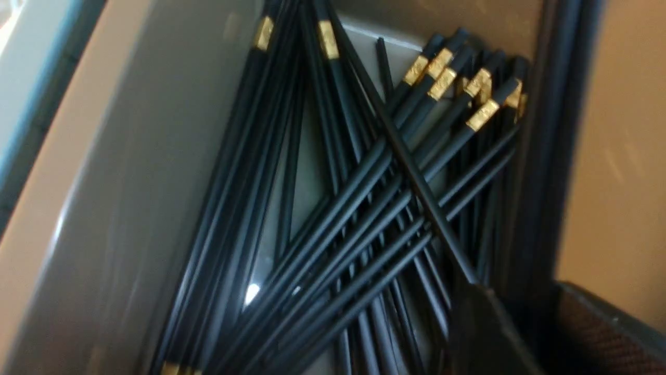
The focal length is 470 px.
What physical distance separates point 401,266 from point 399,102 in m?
0.09

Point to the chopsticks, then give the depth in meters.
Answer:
(333, 218), 0.227 meters

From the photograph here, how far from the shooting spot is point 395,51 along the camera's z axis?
10.84 inches

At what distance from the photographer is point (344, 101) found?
0.24 m

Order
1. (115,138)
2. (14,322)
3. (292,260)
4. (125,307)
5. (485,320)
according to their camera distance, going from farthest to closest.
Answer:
(292,260) > (125,307) > (115,138) > (14,322) > (485,320)

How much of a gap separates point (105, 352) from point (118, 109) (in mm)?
90

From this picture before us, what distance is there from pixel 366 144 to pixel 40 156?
0.463 ft

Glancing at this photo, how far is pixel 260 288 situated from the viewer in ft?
0.73

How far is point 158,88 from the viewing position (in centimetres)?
17.6

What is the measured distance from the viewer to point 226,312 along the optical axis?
0.21 metres

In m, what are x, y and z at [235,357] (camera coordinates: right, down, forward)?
(-0.047, 0.071, 0.208)

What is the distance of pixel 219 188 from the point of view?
0.23 m

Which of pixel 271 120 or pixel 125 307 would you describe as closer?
pixel 125 307

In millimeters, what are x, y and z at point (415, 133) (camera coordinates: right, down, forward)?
(38, -32, 245)

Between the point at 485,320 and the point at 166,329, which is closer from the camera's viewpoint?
the point at 485,320

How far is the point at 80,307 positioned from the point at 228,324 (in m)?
0.07

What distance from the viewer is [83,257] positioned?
0.15 meters

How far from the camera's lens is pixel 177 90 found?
19.0 centimetres
